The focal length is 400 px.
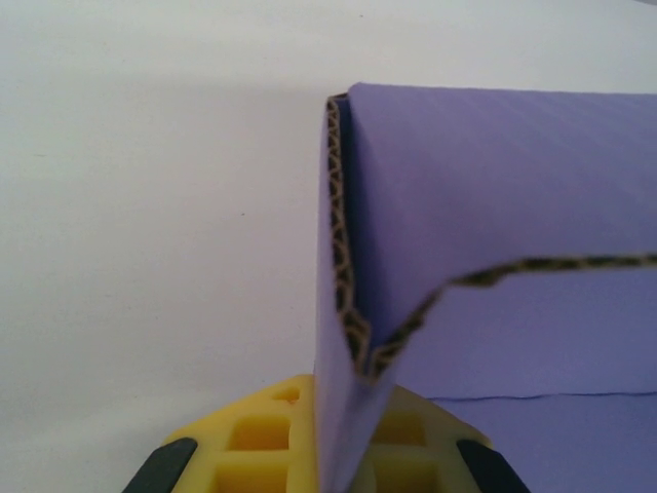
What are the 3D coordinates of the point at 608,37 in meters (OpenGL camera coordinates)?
(0.297, 0.219, -0.417)

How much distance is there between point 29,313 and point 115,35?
16.3 centimetres

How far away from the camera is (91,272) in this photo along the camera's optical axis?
0.177 metres

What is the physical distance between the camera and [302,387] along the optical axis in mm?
83

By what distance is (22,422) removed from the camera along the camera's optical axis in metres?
0.149

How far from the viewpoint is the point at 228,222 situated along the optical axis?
206 millimetres

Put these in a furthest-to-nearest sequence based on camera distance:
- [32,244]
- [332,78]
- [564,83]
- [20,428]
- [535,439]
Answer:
[564,83], [332,78], [32,244], [20,428], [535,439]

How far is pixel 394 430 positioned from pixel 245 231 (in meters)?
0.150

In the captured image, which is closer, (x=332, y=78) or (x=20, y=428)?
(x=20, y=428)

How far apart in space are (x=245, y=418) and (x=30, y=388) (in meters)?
0.132

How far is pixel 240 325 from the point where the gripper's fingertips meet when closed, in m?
0.103

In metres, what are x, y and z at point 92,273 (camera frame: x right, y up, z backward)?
(-0.102, -0.012, -0.177)

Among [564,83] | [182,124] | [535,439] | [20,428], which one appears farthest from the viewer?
[564,83]

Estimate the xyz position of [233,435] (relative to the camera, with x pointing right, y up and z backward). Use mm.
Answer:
(-15, -32, -68)

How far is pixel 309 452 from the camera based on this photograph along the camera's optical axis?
61 millimetres

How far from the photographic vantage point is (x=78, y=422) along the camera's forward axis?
154mm

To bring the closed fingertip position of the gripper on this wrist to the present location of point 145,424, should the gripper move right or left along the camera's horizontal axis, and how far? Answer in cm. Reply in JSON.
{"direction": "left", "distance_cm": 7.4}

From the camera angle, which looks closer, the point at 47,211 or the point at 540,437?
the point at 540,437

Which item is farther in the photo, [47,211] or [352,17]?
[352,17]

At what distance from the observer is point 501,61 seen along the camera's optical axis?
340mm

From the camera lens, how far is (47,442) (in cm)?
14.9

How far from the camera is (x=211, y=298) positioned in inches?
7.40

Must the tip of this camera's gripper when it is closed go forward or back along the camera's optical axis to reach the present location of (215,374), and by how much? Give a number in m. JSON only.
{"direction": "forward", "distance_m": 0.083}

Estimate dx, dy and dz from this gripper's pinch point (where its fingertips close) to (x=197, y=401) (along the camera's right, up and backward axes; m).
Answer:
(-0.056, -0.031, -0.077)

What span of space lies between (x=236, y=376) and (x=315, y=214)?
9.4 centimetres

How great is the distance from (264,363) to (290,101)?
0.519 feet

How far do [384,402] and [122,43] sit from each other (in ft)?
0.811
